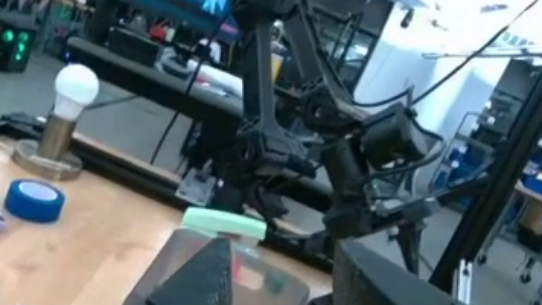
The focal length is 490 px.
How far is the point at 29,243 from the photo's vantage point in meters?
0.477

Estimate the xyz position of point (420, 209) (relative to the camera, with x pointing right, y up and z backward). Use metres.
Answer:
(0.183, -0.071, -0.619)

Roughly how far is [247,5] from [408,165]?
0.353 meters

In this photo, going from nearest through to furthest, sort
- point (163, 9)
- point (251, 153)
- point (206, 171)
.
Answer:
point (251, 153)
point (206, 171)
point (163, 9)

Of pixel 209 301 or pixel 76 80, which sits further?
pixel 76 80

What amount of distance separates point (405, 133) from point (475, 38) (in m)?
4.672

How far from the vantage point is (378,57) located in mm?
5015

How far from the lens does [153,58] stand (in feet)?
3.605

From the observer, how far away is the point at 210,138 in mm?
1064

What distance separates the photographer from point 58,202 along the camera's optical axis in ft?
1.769

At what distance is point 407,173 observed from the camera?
0.643m

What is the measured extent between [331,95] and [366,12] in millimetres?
4539

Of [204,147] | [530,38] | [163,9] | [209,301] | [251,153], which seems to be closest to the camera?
[209,301]

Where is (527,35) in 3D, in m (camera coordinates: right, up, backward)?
(2.223, 1.011, -4.485)

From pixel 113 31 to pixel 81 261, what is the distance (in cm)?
73.1

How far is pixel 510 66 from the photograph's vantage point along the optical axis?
4.754m

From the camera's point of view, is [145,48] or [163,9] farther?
[163,9]

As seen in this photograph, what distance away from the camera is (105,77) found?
107.5 centimetres

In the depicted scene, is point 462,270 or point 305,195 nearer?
point 462,270

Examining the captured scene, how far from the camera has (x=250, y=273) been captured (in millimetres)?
479

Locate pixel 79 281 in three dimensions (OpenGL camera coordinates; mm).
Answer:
(-183, -123, -455)

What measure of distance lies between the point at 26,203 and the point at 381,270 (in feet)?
1.689

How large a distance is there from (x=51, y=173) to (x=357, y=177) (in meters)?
0.410
